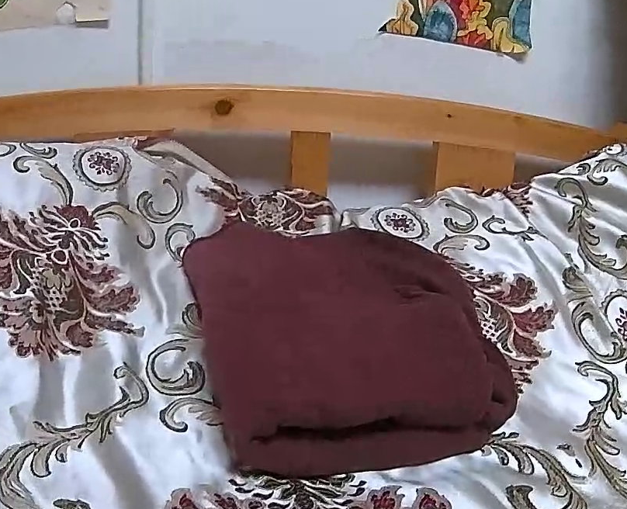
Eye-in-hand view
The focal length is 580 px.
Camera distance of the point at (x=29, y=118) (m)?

roughly 0.624 meters

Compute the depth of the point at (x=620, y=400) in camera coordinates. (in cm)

roughly 42.1 centimeters

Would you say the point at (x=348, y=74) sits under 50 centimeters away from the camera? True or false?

false

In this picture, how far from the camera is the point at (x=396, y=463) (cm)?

roughly 33.7 centimeters

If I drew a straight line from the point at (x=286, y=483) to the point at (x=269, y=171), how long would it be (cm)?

roughly 47.4 centimeters

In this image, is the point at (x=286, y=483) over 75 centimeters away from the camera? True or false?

false

